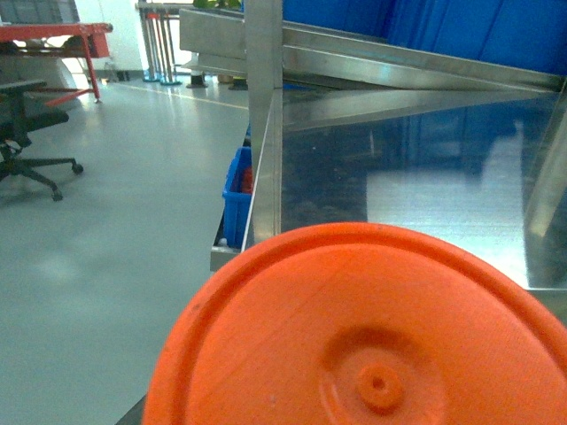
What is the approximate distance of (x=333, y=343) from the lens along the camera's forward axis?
7.4 cm

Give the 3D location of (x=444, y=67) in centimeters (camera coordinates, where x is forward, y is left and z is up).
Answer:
(70.6, -31.0, 30.6)

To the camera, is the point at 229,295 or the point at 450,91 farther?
the point at 450,91

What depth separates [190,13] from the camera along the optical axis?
2.103 ft

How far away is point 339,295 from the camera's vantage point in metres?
0.080

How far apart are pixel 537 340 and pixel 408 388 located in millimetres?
31

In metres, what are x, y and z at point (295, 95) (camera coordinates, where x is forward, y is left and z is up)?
(0.629, -0.011, 0.222)

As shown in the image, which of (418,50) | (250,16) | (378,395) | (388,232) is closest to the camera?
(378,395)

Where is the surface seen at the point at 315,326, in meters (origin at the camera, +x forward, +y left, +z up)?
(0.076, -0.006, -0.023)

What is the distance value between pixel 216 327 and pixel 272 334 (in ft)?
0.041

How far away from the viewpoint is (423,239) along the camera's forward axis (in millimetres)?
86

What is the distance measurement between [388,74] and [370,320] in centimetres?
69.8

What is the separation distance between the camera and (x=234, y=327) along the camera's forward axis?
3.03 inches

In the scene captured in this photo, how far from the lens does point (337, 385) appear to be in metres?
0.069

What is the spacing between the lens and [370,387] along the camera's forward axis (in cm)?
6.7

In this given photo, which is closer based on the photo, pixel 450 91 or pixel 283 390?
pixel 283 390

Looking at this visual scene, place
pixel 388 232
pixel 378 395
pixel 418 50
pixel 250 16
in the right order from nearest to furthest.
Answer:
pixel 378 395, pixel 388 232, pixel 250 16, pixel 418 50

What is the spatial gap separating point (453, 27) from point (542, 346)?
32.28 inches

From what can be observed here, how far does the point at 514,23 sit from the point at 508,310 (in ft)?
2.810

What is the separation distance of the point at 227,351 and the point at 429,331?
0.043m

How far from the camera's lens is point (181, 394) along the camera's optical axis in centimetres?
6.8

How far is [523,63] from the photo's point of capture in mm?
744

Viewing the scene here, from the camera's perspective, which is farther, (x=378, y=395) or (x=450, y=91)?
(x=450, y=91)
